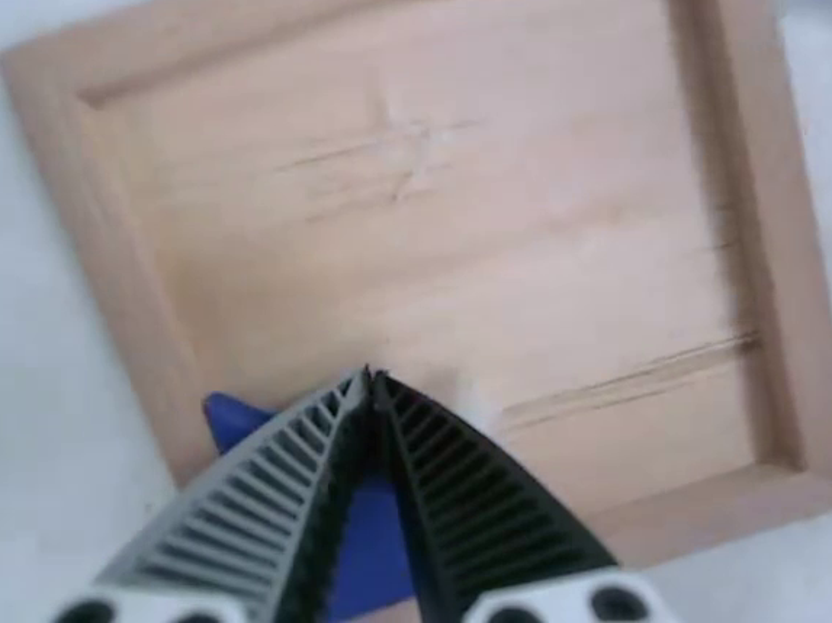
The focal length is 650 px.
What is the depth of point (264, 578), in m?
0.08
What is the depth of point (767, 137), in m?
0.11
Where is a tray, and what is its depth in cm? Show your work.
Location: (103, 215)
Endpoints: (107, 324), (807, 187)
Span in the image = √((807 − 107)² + (324 − 187)²) = 713 px
Actual span ≈ 12.6 cm
Distance from the camera = focal length × actual span / span in the image = 650 × 12.6 / 713 = 11.5 cm
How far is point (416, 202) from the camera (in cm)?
11.4
